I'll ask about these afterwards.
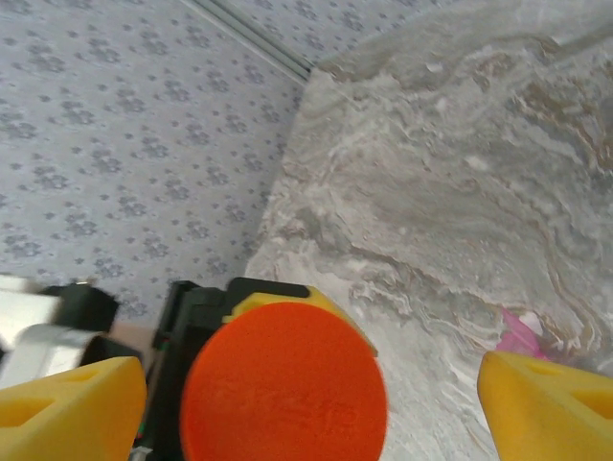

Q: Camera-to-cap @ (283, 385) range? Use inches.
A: 3.5 inches
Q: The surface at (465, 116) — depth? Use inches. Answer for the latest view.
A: 17.6 inches
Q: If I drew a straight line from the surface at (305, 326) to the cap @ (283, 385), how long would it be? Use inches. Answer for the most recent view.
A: 0.6 inches
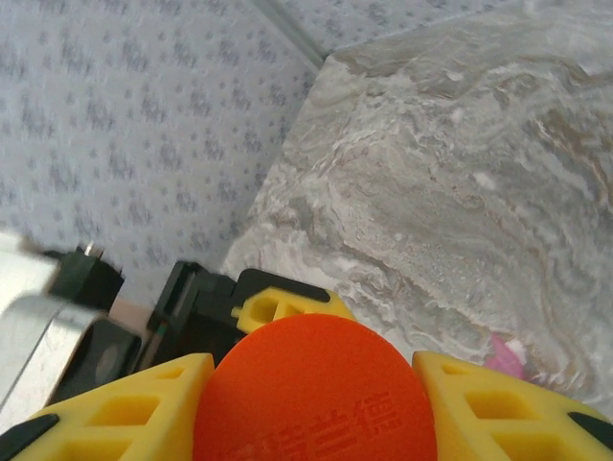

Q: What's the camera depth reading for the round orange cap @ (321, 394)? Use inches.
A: 3.1 inches
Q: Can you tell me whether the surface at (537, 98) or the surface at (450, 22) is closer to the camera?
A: the surface at (537, 98)
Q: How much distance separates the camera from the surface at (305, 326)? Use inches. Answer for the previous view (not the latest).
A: 3.8 inches
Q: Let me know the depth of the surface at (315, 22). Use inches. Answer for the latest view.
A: 29.1 inches
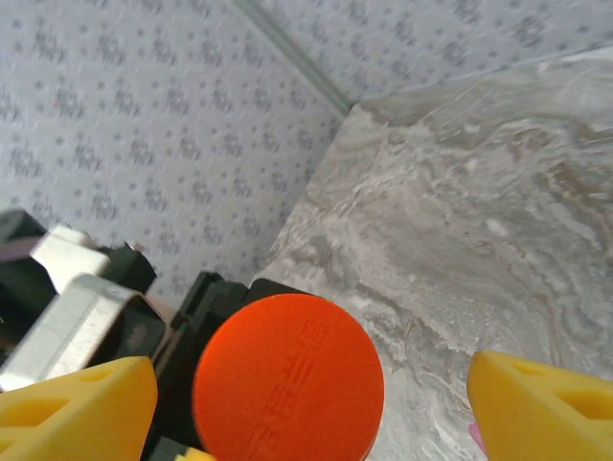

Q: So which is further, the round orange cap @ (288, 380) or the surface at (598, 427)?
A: the round orange cap @ (288, 380)
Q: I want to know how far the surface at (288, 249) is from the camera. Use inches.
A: 28.1 inches
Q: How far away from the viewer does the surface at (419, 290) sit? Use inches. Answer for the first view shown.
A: 16.4 inches
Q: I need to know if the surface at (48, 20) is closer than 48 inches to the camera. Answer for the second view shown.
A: yep
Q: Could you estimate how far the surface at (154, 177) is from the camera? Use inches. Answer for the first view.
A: 27.4 inches
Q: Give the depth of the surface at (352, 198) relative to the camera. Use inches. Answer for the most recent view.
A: 25.7 inches
